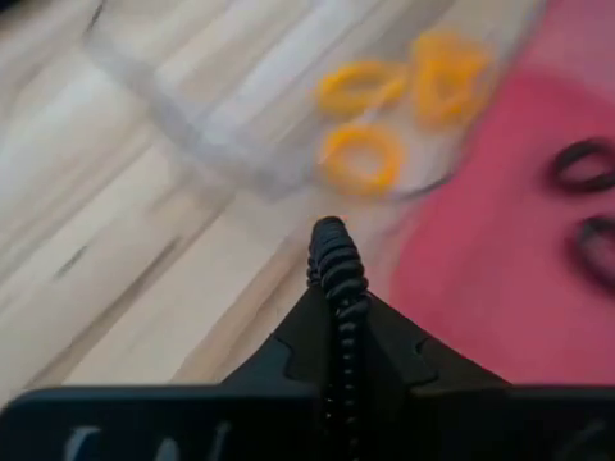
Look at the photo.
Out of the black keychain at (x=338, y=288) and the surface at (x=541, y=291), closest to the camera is the black keychain at (x=338, y=288).
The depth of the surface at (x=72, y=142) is 274 millimeters.
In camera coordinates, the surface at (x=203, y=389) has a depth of 36 millimeters.
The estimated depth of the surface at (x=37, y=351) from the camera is 215 millimeters.
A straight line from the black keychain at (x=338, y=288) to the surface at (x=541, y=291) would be 203 millimeters long.
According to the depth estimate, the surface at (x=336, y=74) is 303 millimeters from the camera.
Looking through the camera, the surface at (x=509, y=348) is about 231 millimeters away.
